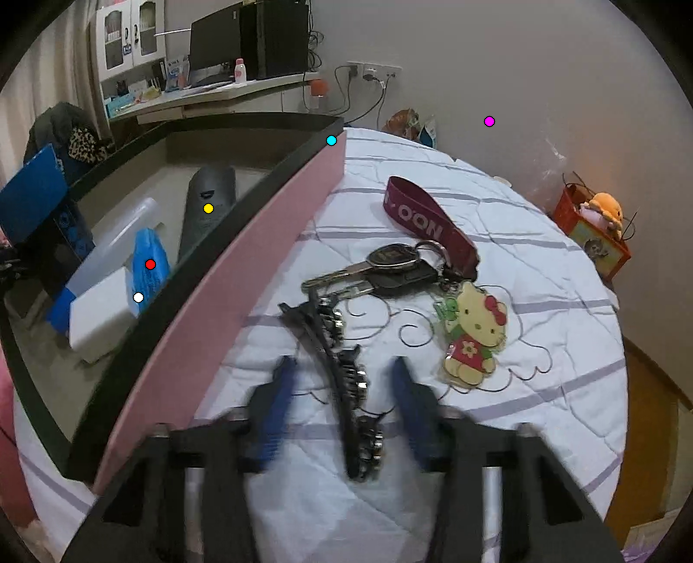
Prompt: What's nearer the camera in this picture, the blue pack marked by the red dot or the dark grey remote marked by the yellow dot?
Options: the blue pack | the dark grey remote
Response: the blue pack

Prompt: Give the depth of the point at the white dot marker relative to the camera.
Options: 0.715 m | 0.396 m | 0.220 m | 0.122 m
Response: 0.122 m

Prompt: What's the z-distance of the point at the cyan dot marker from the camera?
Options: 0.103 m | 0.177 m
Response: 0.177 m

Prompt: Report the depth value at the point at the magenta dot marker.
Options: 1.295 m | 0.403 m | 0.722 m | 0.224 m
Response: 0.722 m

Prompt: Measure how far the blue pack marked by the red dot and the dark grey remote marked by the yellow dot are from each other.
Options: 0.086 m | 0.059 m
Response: 0.059 m

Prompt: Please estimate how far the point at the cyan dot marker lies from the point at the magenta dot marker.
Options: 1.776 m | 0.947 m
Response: 0.947 m

